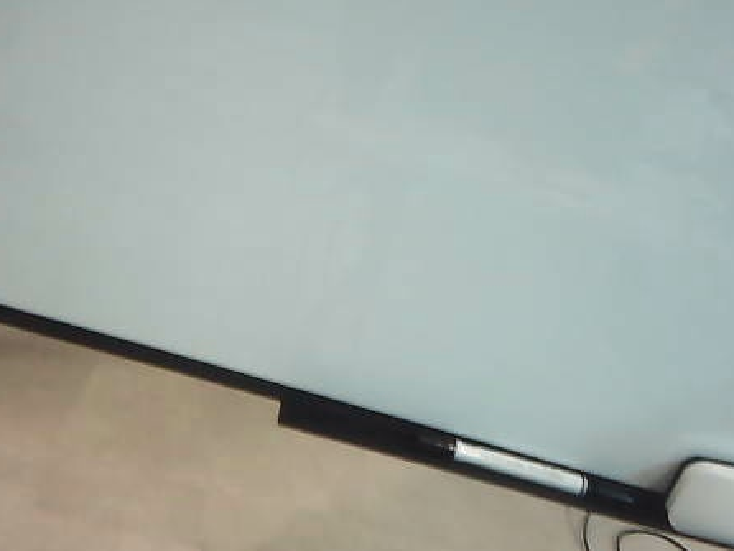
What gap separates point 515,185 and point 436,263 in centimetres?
7.5

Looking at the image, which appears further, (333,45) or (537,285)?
(537,285)

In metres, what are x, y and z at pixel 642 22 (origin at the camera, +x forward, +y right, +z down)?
(0.454, 0.160, -0.147)

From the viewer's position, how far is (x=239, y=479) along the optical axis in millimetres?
1428

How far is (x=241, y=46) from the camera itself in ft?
1.52

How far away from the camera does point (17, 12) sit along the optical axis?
458mm

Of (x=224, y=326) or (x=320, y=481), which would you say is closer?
(x=224, y=326)

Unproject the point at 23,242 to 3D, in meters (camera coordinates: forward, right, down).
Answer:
(0.519, -0.241, -0.023)

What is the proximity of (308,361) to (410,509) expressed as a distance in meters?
1.05

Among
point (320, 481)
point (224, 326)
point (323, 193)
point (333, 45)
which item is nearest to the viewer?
point (333, 45)

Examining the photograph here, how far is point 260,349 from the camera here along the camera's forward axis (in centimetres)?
55.2

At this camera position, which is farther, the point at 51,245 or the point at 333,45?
the point at 51,245

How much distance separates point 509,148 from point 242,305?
0.21 m

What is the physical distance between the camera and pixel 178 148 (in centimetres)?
49.1

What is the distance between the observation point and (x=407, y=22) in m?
0.46

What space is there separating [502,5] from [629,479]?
1.222ft

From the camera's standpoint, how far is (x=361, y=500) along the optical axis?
1.48 meters

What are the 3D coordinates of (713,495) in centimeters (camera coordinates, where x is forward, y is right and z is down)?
(56.9, 26.1, 16.7)

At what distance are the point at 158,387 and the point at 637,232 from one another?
4.220ft

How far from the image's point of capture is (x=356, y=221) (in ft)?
1.67

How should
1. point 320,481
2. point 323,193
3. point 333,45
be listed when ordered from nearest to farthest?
1. point 333,45
2. point 323,193
3. point 320,481

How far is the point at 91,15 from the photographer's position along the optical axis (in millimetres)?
458

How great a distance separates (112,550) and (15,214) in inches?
33.92
